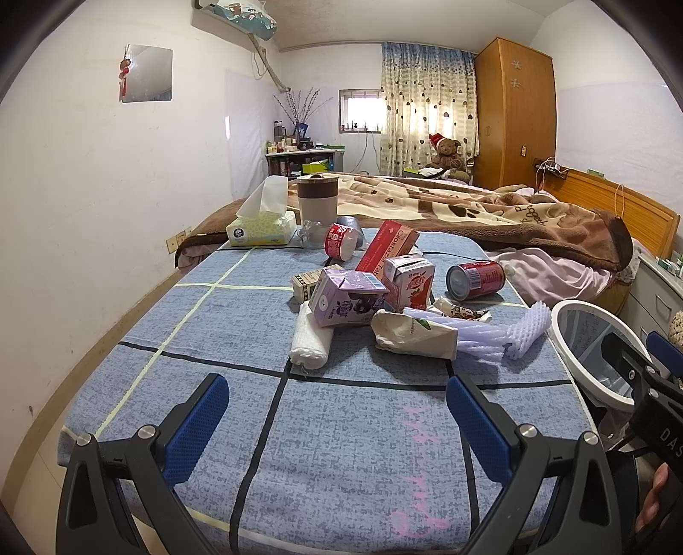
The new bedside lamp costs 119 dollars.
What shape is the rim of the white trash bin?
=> Round.
Pick the farther one: point (525, 124) or point (352, 164).
=> point (352, 164)
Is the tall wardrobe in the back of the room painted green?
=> No, it's brown.
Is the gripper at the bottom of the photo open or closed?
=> The gripper is open.
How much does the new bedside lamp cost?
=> The new bedside lamp costs 119 dollars.
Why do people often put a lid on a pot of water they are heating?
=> A lid keeps the heat in so the water boils faster.
